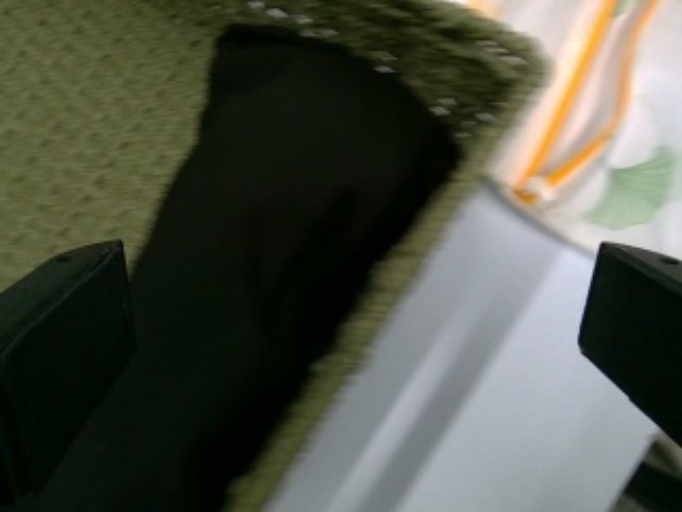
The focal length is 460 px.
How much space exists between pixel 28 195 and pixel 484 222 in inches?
10.67

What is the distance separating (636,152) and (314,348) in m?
0.206

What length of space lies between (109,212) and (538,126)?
0.827 ft

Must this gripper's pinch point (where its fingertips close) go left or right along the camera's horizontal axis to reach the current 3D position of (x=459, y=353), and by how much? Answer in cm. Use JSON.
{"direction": "right", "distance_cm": 5.7}

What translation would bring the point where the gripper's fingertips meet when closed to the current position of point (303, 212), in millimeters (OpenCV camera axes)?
(-27, -26, 147)

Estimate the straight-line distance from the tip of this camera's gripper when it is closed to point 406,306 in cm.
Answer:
14.5

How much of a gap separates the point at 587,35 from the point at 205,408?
0.977 ft

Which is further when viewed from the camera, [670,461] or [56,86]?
[56,86]

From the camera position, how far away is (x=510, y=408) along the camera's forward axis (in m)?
0.242

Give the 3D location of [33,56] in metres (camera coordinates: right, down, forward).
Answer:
(-0.198, -0.128, 0.288)

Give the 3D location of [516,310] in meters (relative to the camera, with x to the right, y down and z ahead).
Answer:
(0.093, 0.029, 0.249)

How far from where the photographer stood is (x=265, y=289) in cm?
25.5

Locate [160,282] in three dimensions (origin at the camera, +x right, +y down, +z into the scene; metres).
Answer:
(-0.102, 0.015, 0.258)

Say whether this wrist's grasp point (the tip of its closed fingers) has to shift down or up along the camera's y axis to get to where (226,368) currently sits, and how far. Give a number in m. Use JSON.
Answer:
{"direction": "down", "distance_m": 0.059}

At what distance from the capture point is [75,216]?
0.888 feet

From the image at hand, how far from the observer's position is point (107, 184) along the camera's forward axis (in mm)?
273

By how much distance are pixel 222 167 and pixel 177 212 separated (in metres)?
0.037

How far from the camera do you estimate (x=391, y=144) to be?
261mm

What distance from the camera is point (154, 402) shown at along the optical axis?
0.804ft

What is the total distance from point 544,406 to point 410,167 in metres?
0.144

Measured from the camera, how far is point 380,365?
0.249 m

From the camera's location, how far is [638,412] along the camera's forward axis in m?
0.238

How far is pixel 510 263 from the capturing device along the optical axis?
25.2cm
